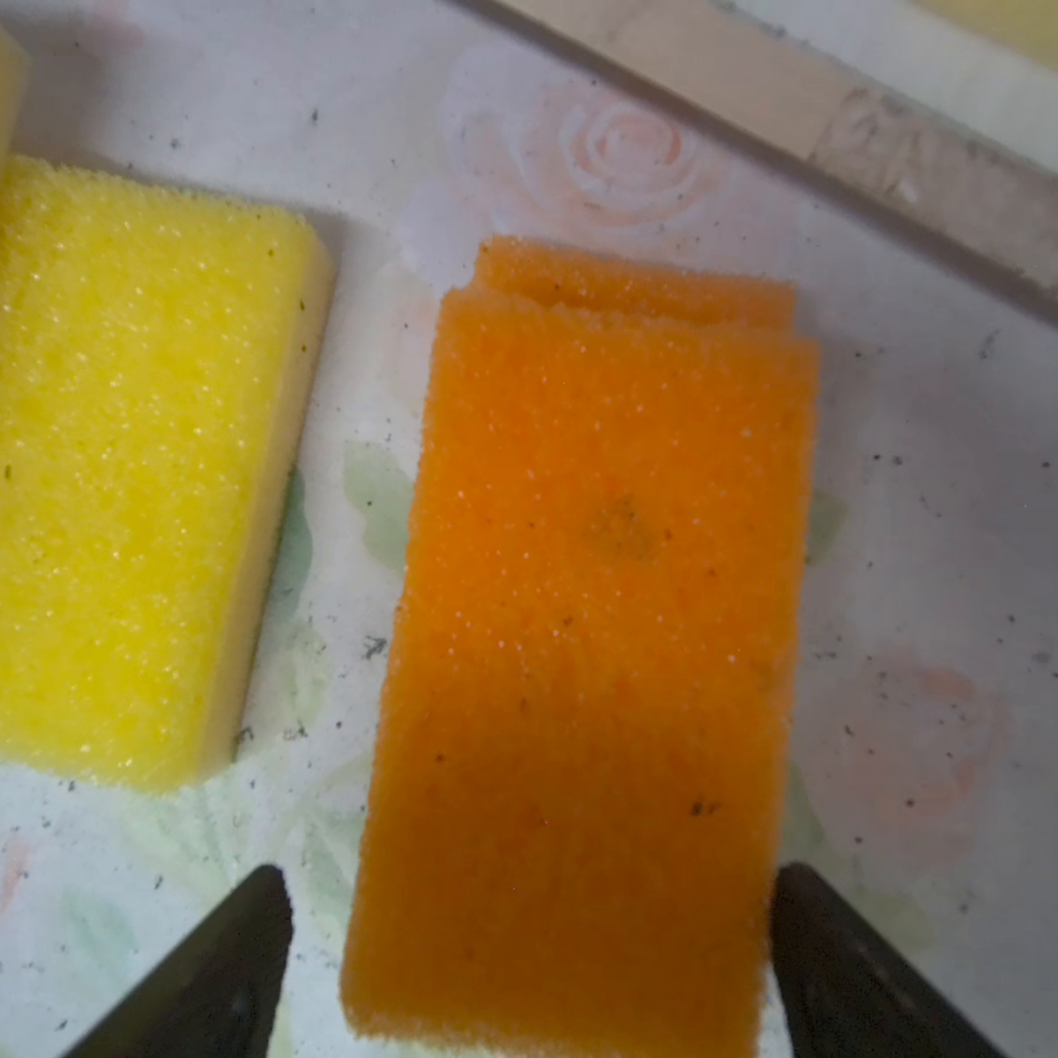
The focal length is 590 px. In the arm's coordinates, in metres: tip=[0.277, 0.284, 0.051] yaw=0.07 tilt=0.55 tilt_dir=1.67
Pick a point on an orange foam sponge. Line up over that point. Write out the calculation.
Orange foam sponge: pixel (566, 868)
Where the gripper would land: (522, 898)
Gap right in the image ≈ 0.006 m
Gap up in the image ≈ 0.005 m
Image right, in the arm's axes = (cos(yaw), sin(yaw)) = (cos(0.07), sin(0.07)) = (0.998, 0.070)
Image up, in the arm's axes = (-sin(yaw), cos(yaw)) = (-0.070, 0.998)
Move = gap right * image right + gap up * image up = 0.006 * (0.998, 0.070) + 0.005 * (-0.070, 0.998) = (0.006, 0.005) m
Target = tip + move = (0.277, 0.284) + (0.006, 0.005) = (0.283, 0.289) m
Distance to move = sqrt(0.006^2 + 0.005^2) = 0.008 m
Already lined up (within 0.02 m)? 0.008 < 0.02, so yes
